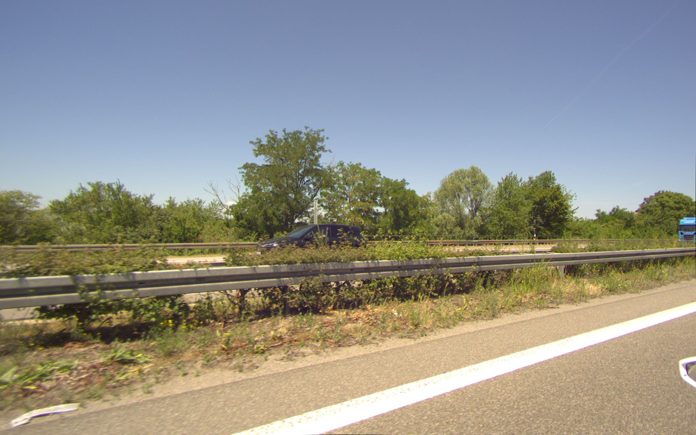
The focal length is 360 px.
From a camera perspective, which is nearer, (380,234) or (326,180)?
(380,234)

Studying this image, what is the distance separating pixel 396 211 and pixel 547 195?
2938 cm

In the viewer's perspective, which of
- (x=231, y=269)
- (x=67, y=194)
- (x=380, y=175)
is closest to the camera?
(x=231, y=269)

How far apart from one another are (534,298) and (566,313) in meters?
0.94

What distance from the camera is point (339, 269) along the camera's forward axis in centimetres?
578

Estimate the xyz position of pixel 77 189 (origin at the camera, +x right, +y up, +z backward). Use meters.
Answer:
(-18.27, 1.99, -23.87)

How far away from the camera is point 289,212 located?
2982 cm

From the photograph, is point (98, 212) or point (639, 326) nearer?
point (639, 326)

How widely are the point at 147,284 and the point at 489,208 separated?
2129 inches

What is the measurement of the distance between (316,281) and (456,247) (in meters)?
3.52

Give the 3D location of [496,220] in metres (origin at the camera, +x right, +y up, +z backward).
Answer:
(20.91, -0.08, -51.24)

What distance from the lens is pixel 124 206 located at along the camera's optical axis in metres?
24.0

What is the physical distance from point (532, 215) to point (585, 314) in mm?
53568

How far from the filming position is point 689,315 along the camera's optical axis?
6.00m

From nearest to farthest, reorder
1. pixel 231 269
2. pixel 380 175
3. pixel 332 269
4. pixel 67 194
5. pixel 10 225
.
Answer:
pixel 231 269 → pixel 332 269 → pixel 10 225 → pixel 67 194 → pixel 380 175

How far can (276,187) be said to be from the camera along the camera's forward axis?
31.7 metres

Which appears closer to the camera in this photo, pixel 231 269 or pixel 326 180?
pixel 231 269

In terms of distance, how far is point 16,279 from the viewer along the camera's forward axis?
12.0ft

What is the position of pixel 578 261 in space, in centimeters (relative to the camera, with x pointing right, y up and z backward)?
(640, -113, -1003)

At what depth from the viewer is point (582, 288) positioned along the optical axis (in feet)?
26.3

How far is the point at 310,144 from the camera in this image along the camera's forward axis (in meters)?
31.1

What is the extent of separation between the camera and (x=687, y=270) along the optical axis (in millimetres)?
11797

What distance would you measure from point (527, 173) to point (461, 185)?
10.7 m
